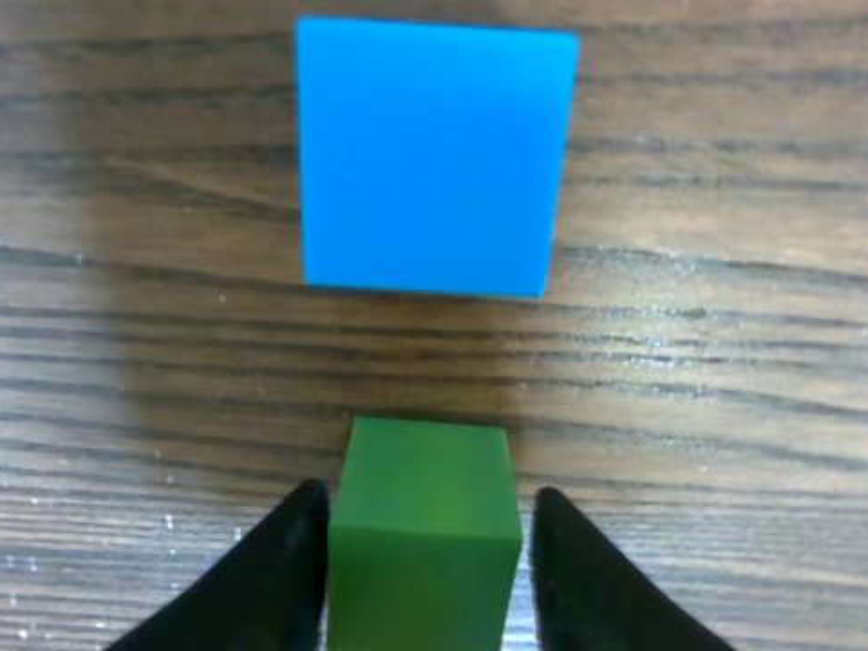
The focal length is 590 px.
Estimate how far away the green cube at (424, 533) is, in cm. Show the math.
True size ≈ 2.5 cm
Opposite edges: (330, 533), (521, 533)
Size in pixels = 521 − 330 = 191 px
Distance = focal length × true size / size in pixels = 590 × 2.5 / 191 = 7.7 cm
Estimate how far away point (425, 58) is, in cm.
5.3
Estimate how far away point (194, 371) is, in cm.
9.8
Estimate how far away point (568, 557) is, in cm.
7.3
